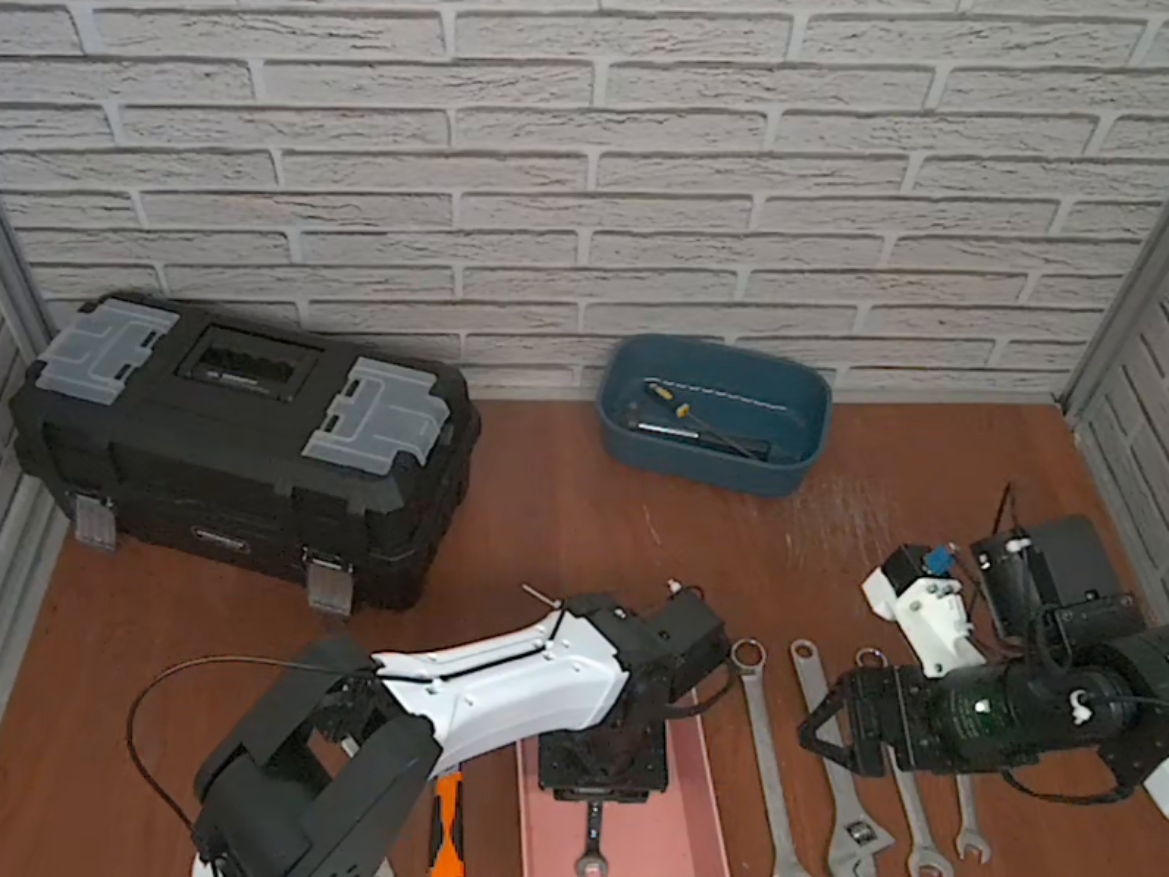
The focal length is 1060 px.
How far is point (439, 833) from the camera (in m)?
0.895
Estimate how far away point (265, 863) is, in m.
0.532
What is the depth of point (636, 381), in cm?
122.2
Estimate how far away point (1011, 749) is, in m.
0.623
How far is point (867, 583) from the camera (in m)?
0.731
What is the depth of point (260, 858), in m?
0.535
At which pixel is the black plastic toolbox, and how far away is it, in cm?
(386, 448), 93.8 cm
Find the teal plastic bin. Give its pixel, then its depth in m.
(730, 413), 1.214 m
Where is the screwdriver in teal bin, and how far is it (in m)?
(661, 412), 1.208 m
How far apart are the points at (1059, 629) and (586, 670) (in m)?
0.261
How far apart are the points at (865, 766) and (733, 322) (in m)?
0.647
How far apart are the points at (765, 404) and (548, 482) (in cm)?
27.6
